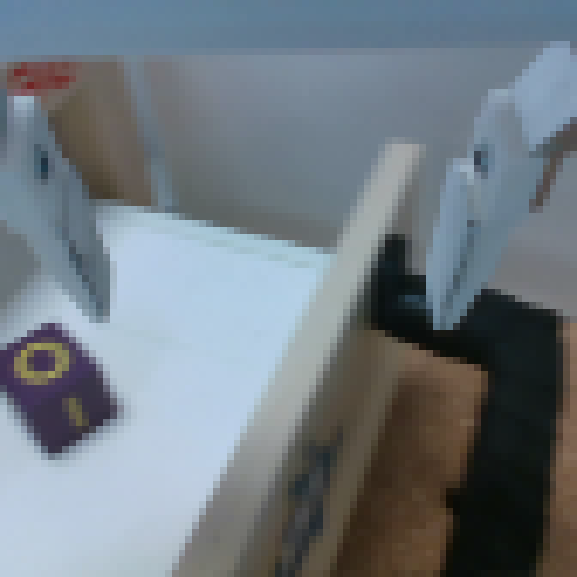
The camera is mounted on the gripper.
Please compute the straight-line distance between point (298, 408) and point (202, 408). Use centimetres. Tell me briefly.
roughly 9.0 centimeters
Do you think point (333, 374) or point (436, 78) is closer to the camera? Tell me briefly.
Point (333, 374).
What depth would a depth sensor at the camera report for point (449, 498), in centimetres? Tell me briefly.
Point (449, 498) sits about 24.2 centimeters away.
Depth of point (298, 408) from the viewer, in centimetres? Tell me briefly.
About 23.2 centimeters.
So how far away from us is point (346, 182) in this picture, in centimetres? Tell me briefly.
Somewhere near 50.5 centimeters.
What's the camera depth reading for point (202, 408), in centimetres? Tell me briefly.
Close to 31.1 centimeters.
